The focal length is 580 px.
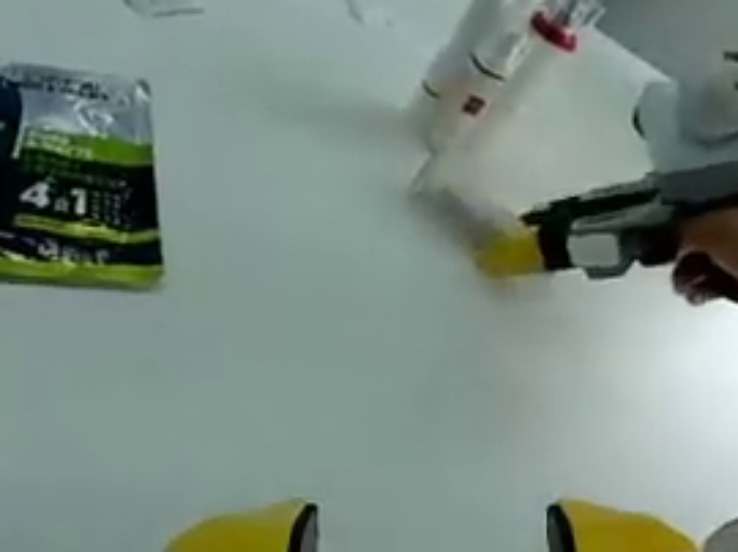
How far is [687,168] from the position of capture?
27.3cm

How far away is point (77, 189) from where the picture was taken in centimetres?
25.5

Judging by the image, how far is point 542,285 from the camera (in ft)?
1.308

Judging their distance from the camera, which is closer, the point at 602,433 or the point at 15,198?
the point at 15,198

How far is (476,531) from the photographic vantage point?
9.63 inches

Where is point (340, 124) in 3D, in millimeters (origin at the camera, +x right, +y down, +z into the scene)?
(-22, -108, 406)

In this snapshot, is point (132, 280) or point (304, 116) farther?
point (304, 116)

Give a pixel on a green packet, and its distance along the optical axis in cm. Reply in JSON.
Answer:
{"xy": [53, 135], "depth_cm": 26.6}

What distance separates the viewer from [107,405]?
0.670 ft

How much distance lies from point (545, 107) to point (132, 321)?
0.571m

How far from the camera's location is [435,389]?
0.290 metres

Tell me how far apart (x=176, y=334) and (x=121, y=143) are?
12.0 cm

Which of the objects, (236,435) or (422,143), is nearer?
(236,435)

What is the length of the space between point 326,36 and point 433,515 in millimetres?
411

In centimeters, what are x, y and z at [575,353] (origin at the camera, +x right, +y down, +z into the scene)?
(13.6, 5.3, 36.6)

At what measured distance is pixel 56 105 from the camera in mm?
280

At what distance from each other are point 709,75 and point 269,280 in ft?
0.831

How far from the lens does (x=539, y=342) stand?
355 millimetres
